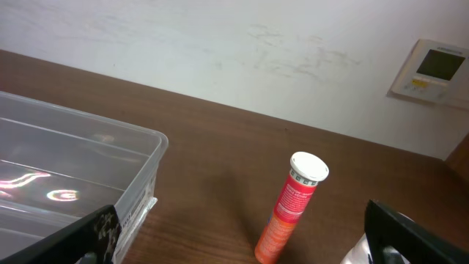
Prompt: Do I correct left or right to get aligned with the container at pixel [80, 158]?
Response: Left.

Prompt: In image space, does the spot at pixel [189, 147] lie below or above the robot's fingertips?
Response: Above.

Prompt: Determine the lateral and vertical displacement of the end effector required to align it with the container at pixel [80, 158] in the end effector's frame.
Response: Left by 187 millimeters, then down by 79 millimeters.

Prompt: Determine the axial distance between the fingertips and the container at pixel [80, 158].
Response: ~177 millimeters.

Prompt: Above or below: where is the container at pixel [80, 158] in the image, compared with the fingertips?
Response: Above.

